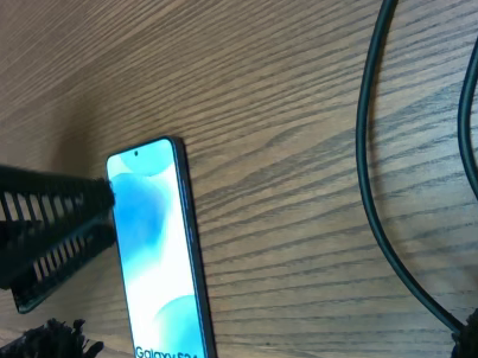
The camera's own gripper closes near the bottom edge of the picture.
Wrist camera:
Prompt: Would moving the gripper 300 mm in its pointing direction leave it still before the phone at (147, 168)?
A. Yes B. No
Response: B. No

Prompt: The gripper needs to line up with the phone; what side-to-side move does that take?
A. 81 mm right B. 81 mm left
Response: B. 81 mm left

